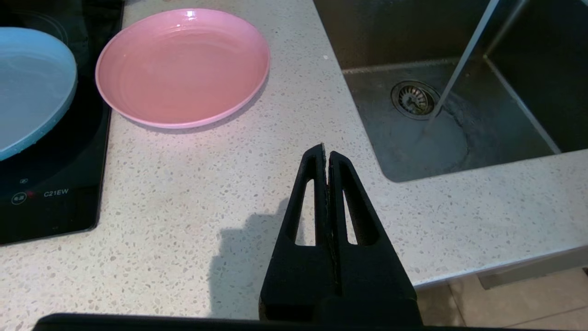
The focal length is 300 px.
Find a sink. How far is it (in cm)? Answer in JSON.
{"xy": [459, 105], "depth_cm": 65.1}
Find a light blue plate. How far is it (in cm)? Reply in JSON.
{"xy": [31, 88], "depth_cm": 32.6}
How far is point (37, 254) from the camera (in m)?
0.251
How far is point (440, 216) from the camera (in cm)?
28.6
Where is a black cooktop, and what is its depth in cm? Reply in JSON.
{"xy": [50, 183], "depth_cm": 27.8}
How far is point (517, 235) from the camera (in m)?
0.283
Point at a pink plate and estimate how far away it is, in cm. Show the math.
Position in the image: (183, 65)
Endpoints: (95, 72), (269, 65)
Size in pixels = √((269 − 95)² + (72 − 65)²) = 174 px
Real size ≈ 19.2 cm
Depth = focal length × real size ÷ size in pixels = 300 × 19.2 ÷ 174 = 33.1 cm
